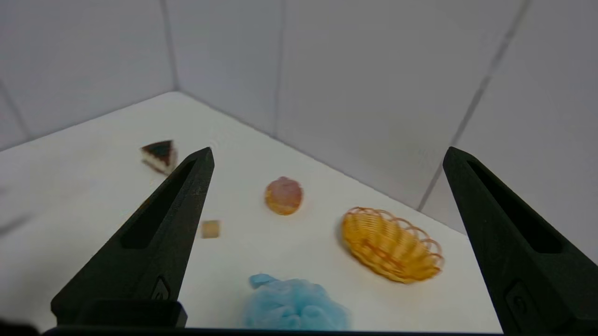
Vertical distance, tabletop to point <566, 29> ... 0.39 meters
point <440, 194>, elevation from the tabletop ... 0.06 meters
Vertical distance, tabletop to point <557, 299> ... 0.41 meters
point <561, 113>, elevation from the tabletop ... 0.29 meters
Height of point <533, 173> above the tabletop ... 0.19 meters
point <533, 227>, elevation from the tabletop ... 0.41 meters
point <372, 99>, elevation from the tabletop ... 0.20 meters
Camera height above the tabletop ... 0.46 meters
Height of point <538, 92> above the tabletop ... 0.31 meters
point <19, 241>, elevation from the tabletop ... 0.00 meters
